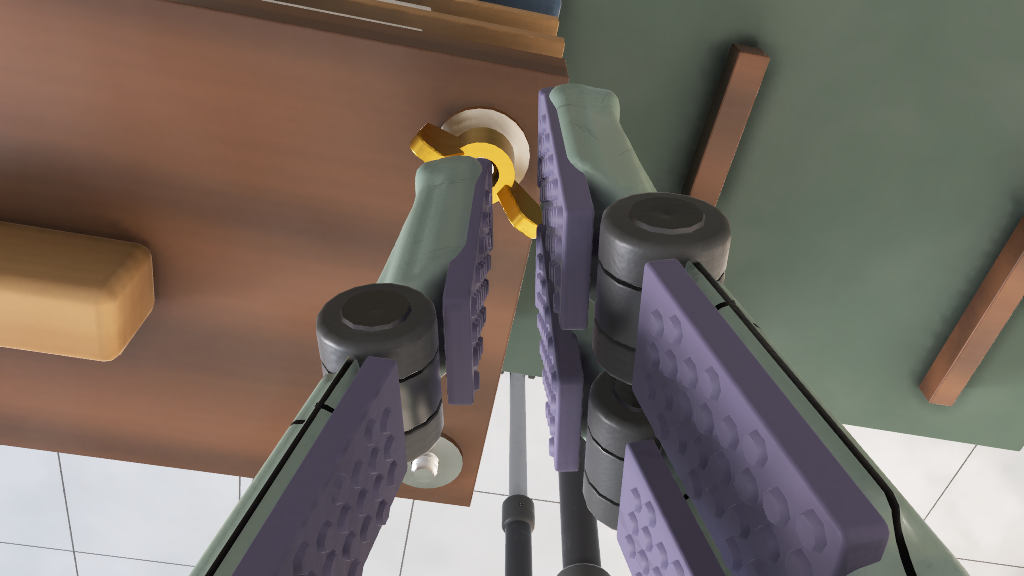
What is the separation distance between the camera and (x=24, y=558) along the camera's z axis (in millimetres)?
1672

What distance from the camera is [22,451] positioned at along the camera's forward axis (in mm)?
1504

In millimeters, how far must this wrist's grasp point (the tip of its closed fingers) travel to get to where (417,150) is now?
49

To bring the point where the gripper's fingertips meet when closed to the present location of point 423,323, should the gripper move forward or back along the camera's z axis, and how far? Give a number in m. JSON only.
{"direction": "back", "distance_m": 0.037}

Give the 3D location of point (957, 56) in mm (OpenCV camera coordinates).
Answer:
(168, -87, 291)

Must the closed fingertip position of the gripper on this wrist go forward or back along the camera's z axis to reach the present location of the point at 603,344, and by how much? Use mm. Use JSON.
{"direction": "back", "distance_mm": 36}

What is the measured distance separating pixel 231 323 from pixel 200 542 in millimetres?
1628

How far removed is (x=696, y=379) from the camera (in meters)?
0.072

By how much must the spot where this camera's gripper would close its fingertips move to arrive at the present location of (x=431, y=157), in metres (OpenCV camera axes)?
(-0.018, -0.021, 0.039)

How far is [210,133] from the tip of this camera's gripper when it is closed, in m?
0.100

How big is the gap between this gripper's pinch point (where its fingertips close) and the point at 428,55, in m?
0.070

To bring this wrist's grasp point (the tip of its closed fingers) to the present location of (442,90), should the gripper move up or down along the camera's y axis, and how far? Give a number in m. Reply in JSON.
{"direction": "up", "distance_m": 0.040}

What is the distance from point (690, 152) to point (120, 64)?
0.689 ft

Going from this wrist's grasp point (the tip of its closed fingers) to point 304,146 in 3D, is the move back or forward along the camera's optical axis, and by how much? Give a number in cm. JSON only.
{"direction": "forward", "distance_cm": 6.1}

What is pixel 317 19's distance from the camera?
0.182 meters

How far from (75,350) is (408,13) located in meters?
0.121

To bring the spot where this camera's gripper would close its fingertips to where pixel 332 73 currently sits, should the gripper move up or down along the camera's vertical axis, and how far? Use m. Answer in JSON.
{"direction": "up", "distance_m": 0.043}

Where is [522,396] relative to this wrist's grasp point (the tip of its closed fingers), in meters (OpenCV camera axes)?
(0.016, 0.180, 1.101)

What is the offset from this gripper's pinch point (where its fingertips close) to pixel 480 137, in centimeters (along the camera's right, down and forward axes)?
(-0.8, -2.8, 5.0)

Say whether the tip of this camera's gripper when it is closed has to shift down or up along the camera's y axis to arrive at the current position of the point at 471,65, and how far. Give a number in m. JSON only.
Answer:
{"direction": "up", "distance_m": 0.045}
